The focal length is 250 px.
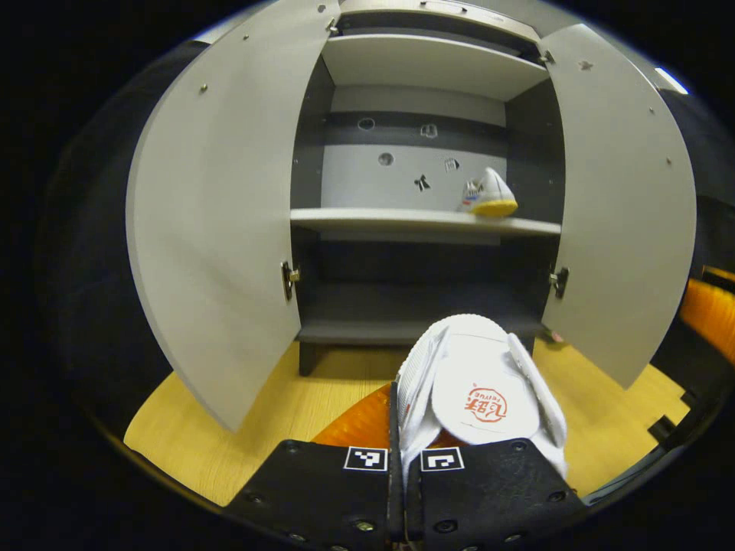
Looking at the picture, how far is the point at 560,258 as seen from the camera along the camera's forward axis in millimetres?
328

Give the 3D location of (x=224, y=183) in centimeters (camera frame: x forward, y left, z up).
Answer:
(17.7, 13.2, 9.1)

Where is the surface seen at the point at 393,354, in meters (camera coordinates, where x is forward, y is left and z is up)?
(0.489, -0.051, -0.190)

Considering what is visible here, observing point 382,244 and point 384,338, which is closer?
point 384,338

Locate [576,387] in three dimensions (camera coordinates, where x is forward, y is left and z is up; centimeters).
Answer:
(29.1, -38.5, -25.1)

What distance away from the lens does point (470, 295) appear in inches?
19.90

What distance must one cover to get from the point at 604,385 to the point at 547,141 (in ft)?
1.960

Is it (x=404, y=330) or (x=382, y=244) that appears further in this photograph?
(x=382, y=244)

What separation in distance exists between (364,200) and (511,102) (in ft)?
1.791

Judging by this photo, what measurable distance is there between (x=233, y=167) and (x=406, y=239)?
449 millimetres

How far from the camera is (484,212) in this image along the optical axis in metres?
0.321

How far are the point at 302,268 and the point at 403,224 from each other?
0.637 feet

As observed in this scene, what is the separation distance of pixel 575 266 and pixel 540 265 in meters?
0.099

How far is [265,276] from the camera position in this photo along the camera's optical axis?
27.2 cm

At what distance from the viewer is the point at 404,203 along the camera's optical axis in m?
0.596

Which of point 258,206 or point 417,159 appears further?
point 417,159

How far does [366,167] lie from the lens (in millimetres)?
569

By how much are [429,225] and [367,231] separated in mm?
192

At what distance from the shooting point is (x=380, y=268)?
0.604 m

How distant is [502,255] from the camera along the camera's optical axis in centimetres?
55.3

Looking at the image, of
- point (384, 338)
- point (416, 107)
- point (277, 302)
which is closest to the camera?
point (277, 302)

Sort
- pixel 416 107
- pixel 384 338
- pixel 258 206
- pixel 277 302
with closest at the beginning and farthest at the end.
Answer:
1. pixel 258 206
2. pixel 277 302
3. pixel 384 338
4. pixel 416 107

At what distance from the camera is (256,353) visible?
0.782 feet
